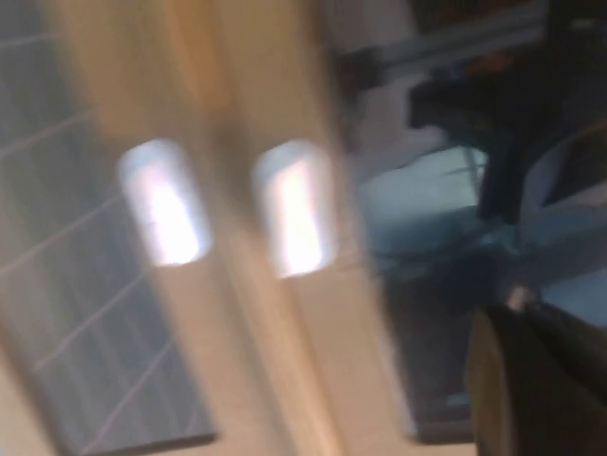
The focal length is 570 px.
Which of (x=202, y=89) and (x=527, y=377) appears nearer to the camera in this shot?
(x=527, y=377)

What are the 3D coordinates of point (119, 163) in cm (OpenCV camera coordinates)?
(-5.5, -2.2, 17.9)

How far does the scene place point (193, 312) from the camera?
199mm

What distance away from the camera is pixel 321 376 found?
199 millimetres

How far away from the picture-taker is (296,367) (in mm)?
199

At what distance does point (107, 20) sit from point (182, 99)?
29 mm

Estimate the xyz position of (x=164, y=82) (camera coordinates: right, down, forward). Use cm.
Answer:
(-3.8, -4.4, 16.6)

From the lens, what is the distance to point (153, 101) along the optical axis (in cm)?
16.8

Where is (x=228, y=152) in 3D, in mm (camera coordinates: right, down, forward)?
(-20, -24, 171)

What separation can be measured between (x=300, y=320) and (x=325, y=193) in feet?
0.151

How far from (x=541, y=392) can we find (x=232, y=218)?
4.71 inches

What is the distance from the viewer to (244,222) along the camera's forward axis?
179mm

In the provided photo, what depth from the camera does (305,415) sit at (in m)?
0.206

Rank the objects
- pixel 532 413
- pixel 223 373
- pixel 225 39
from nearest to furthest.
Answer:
pixel 532 413, pixel 225 39, pixel 223 373

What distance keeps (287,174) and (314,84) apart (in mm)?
27

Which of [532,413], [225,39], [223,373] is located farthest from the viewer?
[223,373]

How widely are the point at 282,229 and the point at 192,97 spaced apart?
47 millimetres

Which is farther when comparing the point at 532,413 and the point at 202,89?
the point at 202,89

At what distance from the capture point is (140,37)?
16.2 cm

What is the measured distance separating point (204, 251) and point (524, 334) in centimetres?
11.4

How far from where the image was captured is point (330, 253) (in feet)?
0.585

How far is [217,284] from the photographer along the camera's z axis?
0.191 metres

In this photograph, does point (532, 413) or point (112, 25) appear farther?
point (112, 25)
